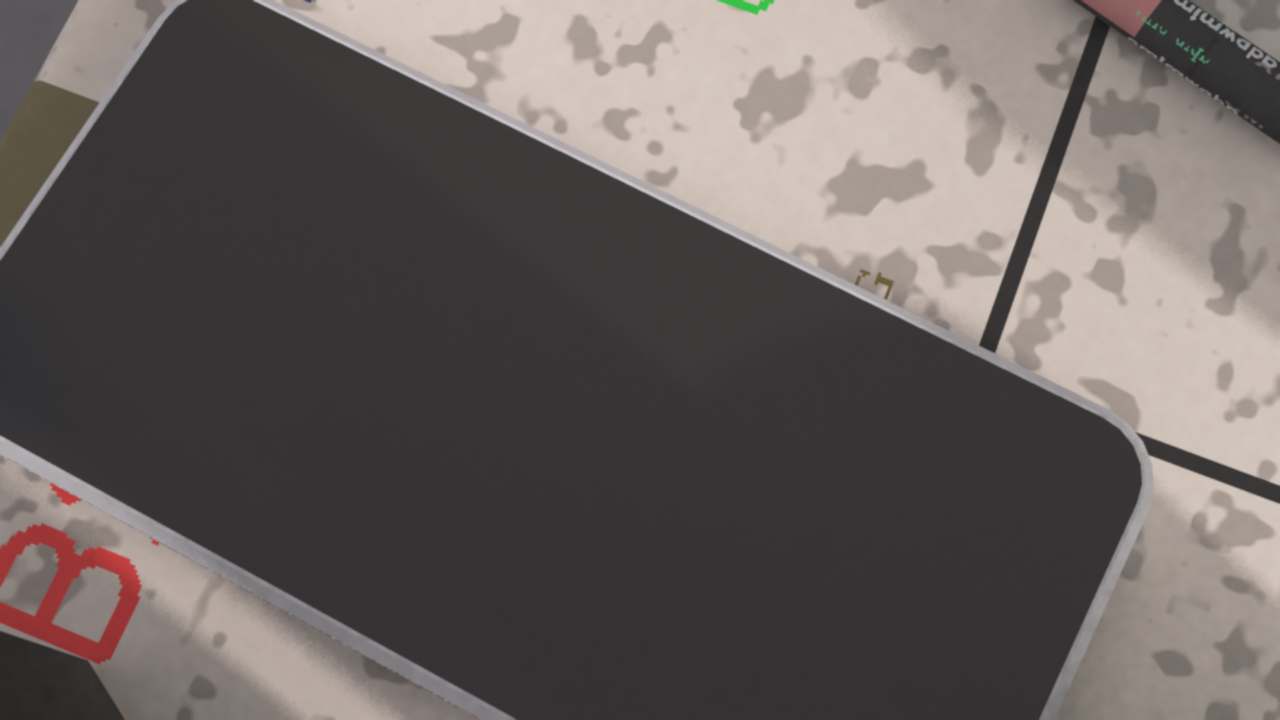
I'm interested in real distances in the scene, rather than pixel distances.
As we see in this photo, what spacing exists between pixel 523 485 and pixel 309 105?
62mm

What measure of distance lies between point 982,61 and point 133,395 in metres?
0.128

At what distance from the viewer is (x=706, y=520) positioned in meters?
0.209

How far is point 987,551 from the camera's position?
20.7 centimetres

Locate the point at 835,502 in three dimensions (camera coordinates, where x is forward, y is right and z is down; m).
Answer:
(0.209, 0.025, 0.018)

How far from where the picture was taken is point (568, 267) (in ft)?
0.718

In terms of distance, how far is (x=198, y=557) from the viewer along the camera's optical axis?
209mm

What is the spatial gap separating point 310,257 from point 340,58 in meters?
0.030

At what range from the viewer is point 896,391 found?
21.3 cm

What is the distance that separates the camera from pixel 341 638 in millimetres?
206

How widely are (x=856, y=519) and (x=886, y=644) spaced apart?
0.016m

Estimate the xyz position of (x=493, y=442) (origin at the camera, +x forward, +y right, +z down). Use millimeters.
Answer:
(212, -19, 11)

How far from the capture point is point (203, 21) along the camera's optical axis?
9.04 inches

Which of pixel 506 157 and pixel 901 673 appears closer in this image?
pixel 901 673

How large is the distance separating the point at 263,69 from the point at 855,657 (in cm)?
11.4

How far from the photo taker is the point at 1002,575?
0.206 meters

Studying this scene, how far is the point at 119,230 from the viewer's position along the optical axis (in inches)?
8.69

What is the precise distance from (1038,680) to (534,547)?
2.57 inches

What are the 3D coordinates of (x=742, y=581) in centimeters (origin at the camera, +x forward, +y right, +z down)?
(20.6, 1.3, 2.8)
